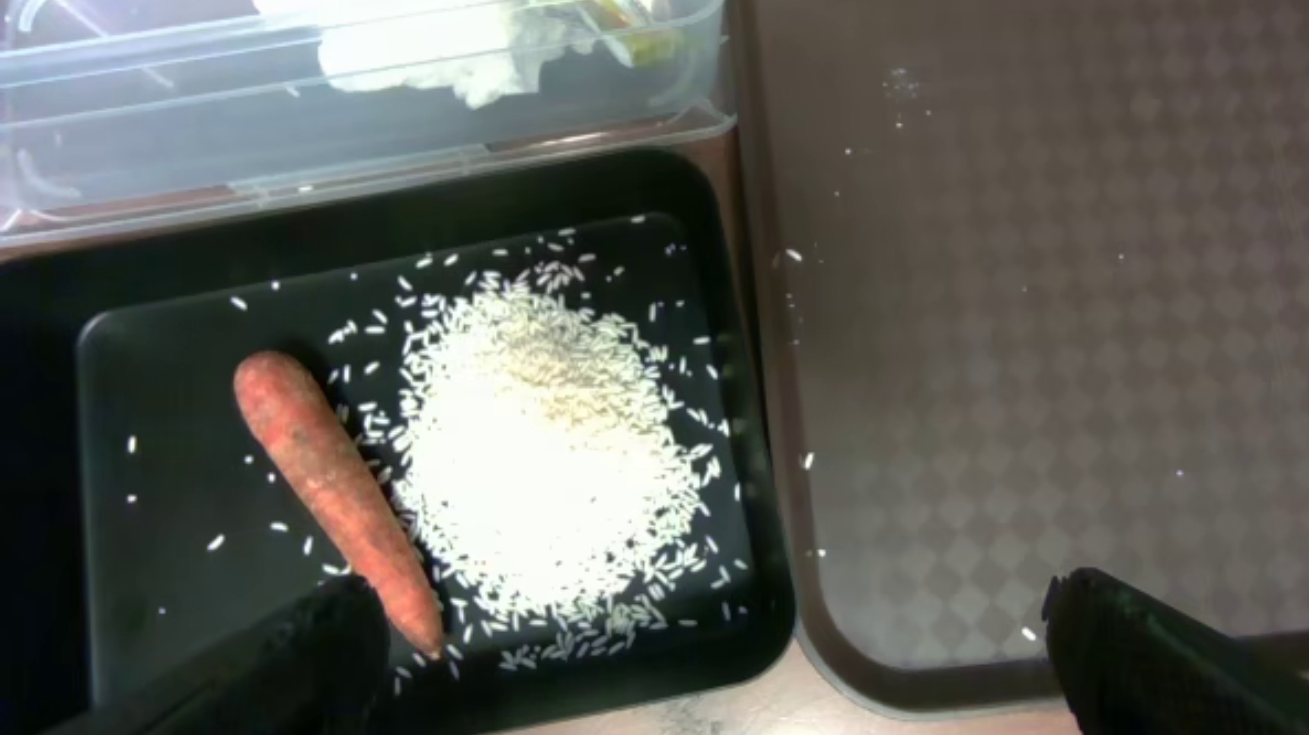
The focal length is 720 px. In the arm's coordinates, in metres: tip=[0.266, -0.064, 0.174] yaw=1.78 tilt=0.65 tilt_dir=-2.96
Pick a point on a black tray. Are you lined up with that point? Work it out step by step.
Black tray: pixel (164, 347)
Going straight down, the gripper lands at: (696, 539)
Gap right in the picture: about -0.213 m
Gap up in the picture: about 0.072 m
Picture right, in the arm's axes = (cos(yaw), sin(yaw)) = (cos(1.78), sin(1.78)) = (-0.208, 0.978)
Picture up, in the arm's axes = (-sin(yaw), cos(yaw)) = (-0.978, -0.208)
Move = gap right * picture right + gap up * picture up = -0.213 * (-0.208, 0.978) + 0.072 * (-0.978, -0.208) = (-0.026, -0.223) m
Goal = tip + move = (0.266, -0.064) + (-0.026, -0.223) = (0.240, -0.287) m
Distance to move = sqrt((-0.026)^2 + (-0.223)^2) = 0.225 m
Lined up (within 0.02 m)? 0.225 >= 0.02, so no
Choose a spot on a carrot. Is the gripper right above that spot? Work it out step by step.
Carrot: pixel (296, 429)
Going straight down, the gripper lands at: (696, 539)
Gap right in the picture: about -0.142 m
Gap up in the picture: about 0.037 m
Picture right, in the arm's axes = (cos(yaw), sin(yaw)) = (cos(1.78), sin(1.78)) = (-0.208, 0.978)
Picture up, in the arm's axes = (-sin(yaw), cos(yaw)) = (-0.978, -0.208)
Move = gap right * picture right + gap up * picture up = -0.142 * (-0.208, 0.978) + 0.037 * (-0.978, -0.208) = (-0.007, -0.147) m
Goal = tip + move = (0.266, -0.064) + (-0.007, -0.147) = (0.259, -0.211) m
Distance to move = sqrt((-0.007)^2 + (-0.147)^2) = 0.147 m
Lined up (within 0.02 m)? 0.147 >= 0.02, so no
